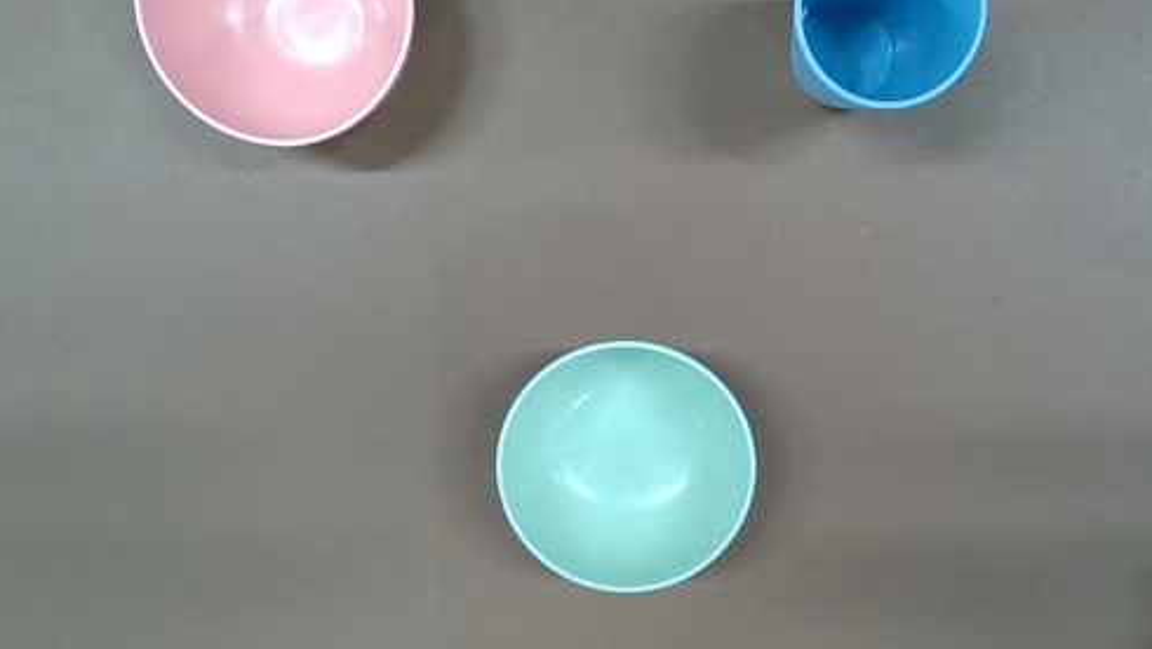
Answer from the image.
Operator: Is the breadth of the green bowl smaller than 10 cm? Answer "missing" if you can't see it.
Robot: nope
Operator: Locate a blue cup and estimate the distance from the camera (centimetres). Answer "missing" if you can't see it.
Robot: <892, 5>, 46.9 cm
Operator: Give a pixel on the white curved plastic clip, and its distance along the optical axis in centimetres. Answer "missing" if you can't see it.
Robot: missing
